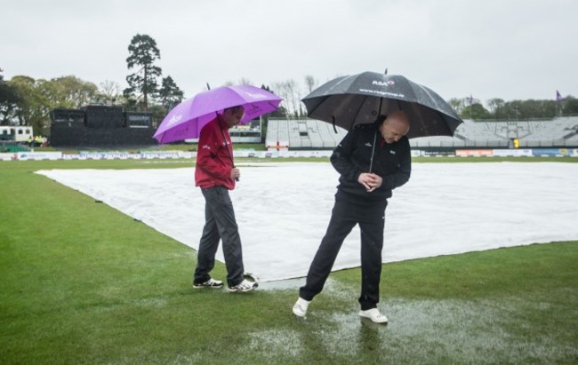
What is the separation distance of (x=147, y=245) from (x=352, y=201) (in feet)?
13.0

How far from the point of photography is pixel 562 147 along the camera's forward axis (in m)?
61.2

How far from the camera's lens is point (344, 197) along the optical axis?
13.7 ft

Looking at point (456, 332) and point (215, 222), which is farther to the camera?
point (215, 222)

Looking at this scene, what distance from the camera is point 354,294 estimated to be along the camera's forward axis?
4.82 meters

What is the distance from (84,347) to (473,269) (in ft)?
13.9

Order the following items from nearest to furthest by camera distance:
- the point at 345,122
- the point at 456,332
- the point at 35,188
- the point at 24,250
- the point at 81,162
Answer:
the point at 456,332 < the point at 345,122 < the point at 24,250 < the point at 35,188 < the point at 81,162

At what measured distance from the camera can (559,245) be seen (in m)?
6.98

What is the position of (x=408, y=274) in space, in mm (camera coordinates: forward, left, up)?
(5496, -1339, -1035)

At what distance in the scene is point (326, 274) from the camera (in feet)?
13.7

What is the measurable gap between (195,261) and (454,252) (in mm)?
3415

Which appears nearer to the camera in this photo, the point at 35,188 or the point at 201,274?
the point at 201,274

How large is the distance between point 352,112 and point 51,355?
309 centimetres

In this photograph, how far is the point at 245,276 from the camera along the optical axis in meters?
5.02

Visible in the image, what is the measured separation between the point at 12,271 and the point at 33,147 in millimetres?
59439

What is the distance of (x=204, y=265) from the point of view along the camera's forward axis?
497 cm

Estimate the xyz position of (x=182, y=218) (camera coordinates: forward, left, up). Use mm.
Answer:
(9234, 1998, -669)

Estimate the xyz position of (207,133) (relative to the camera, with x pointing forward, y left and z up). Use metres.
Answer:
(4.70, 0.78, 0.47)

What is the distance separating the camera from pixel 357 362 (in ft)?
10.5

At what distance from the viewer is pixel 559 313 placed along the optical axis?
4164mm

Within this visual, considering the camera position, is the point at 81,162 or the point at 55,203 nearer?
the point at 55,203

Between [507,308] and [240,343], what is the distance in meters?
2.40

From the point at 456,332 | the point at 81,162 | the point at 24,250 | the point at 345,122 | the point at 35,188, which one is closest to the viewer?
the point at 456,332
